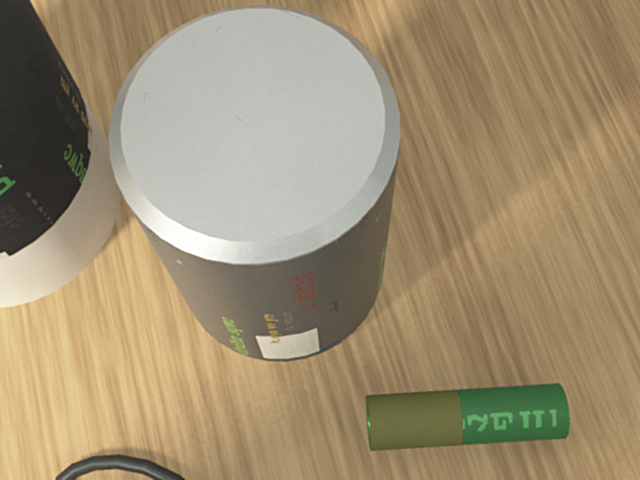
Does the can at pixel column 262, row 174 appear deeper in the image than the battery at pixel column 467, row 416?
[1] No
[2] Yes
1
how far away is the surface at column 360, row 139 from the camera in this shot
[1] 11.2cm
[2] 20.8cm
2
the camera and the surface at column 590, row 440 more than 51cm apart?
[1] No
[2] Yes
1
Is the surface at column 349, row 22 or the surface at column 18, row 439 the nearer one?
[1] the surface at column 349, row 22
[2] the surface at column 18, row 439
2
Less than 22cm between the lens and the surface at column 92, row 253?
[1] Yes
[2] No
2
